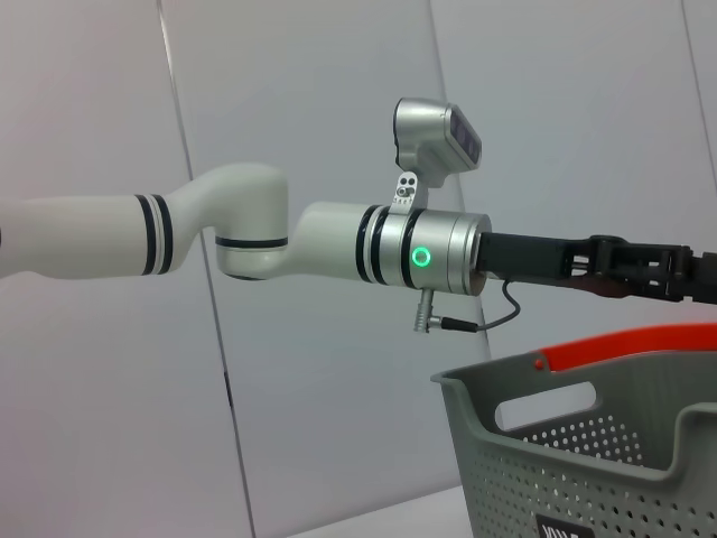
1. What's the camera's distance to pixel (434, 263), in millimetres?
474 millimetres
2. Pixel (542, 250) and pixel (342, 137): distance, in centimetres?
53.8 centimetres
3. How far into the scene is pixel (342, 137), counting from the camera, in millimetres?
936 millimetres
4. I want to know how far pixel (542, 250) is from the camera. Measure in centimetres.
44.8 centimetres
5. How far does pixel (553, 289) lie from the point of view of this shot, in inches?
32.6 inches
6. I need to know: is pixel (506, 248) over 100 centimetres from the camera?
No
